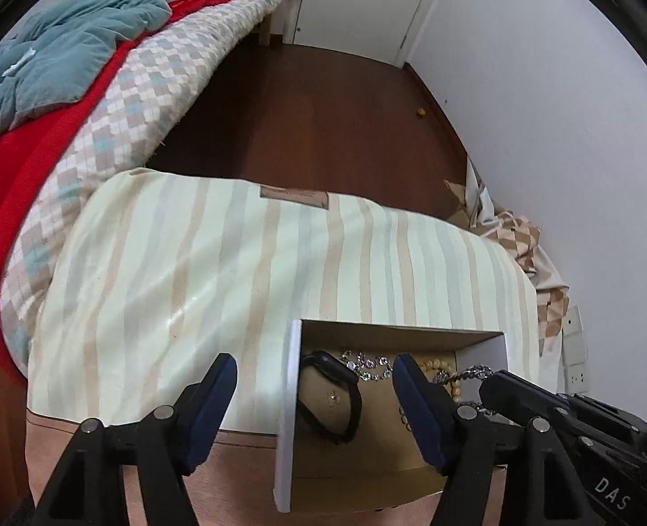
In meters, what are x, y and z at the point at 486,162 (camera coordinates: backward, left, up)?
(-1.026, -0.732, 0.463)

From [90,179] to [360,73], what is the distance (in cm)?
177.6

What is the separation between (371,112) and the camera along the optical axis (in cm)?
125.0

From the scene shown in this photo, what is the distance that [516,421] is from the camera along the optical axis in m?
0.09

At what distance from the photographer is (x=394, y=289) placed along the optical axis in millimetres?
266

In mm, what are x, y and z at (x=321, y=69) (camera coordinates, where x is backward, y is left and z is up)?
(-1404, 3, 1204)

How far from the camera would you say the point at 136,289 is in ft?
0.66

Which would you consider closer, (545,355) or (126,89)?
(126,89)

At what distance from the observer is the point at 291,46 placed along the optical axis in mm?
1535

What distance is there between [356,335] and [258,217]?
0.483ft

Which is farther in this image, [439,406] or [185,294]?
[185,294]

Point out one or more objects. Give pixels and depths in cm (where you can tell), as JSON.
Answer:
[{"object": "black band", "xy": [333, 396]}, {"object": "striped cloth", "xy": [220, 266], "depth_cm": 23.0}, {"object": "box", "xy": [286, 410], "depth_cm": 13.4}]

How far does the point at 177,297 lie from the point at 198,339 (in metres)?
0.05

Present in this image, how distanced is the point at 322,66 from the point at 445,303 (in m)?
1.73

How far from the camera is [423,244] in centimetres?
30.0

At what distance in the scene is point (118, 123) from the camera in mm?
279

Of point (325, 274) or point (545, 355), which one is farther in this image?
point (545, 355)

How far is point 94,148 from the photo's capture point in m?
0.25
